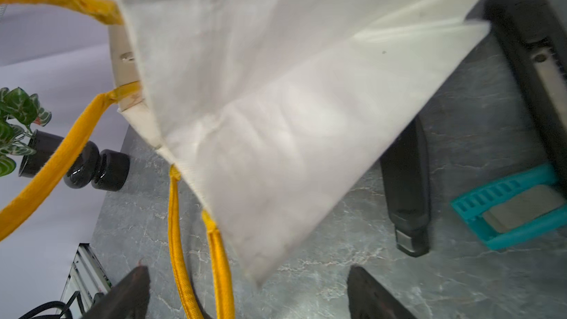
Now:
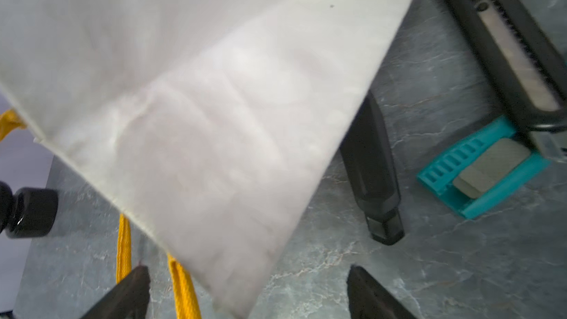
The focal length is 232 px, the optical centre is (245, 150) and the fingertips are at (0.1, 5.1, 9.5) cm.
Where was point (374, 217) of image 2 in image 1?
[402, 231]
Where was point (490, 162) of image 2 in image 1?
[522, 203]
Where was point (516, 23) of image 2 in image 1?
out of view
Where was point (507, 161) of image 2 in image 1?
[540, 206]
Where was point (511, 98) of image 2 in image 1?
[557, 150]
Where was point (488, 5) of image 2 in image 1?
[546, 57]
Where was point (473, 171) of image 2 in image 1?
[503, 209]
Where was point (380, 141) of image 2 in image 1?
[421, 166]
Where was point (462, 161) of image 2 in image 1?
[495, 198]
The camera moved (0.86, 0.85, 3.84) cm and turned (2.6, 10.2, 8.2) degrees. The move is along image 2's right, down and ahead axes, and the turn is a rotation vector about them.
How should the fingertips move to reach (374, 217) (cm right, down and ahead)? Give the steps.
In image 1: (402, 231)
Lens distortion: small
With the camera's turn undone = (402, 231) rotated by (-2.6, -10.2, -8.2) degrees = (359, 216)
Parallax in x = 359 - 374 = -15 px
Pixels from centre = 359 - 245 = 114 px
Depth = (focal length * move right - pixels from centre * move ahead) / parallax = (232 * 0.86 - 114 * 3.84) / (-15) = (199.52 - 437.76) / (-15) = -238.24 / (-15) = 15.9 cm
Right of the camera ~ 8.8 cm
Down from the camera ~ 4.3 cm
Offset = (right, down, depth) - fingertips = (8.8, 4.3, 15.9) - (0.1, 5.1, 9.5) = (8.7, -0.8, 6.4) cm
Would closing now pinch that exact spot? no
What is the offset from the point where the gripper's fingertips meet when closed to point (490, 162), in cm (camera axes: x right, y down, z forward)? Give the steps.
In image 1: (522, 203)
Lens distortion: small
With the camera's turn undone = (522, 203) rotated by (-2.6, -10.2, -8.2) degrees = (444, 173)
Parallax in x = 444 - 490 = -46 px
Pixels from centre = 444 - 245 = 199 px
Depth = (focal length * move right - pixels from centre * move ahead) / parallax = (232 * 0.86 - 199 * 3.84) / (-46) = (199.52 - 764.16) / (-46) = -564.64 / (-46) = 12.3 cm
Right of the camera = (x - centre x) * depth / focal length = (490 - 245) * 12.3 / 232 = 13.0 cm
Down from the camera = (y - centre y) * depth / focal length = (162 - 150) * 12.3 / 232 = 0.6 cm
Offset = (right, down, depth) - fingertips = (13.0, 0.6, 12.3) - (0.1, 5.1, 9.5) = (12.9, -4.5, 2.8) cm
Would closing now pinch that exact spot? no
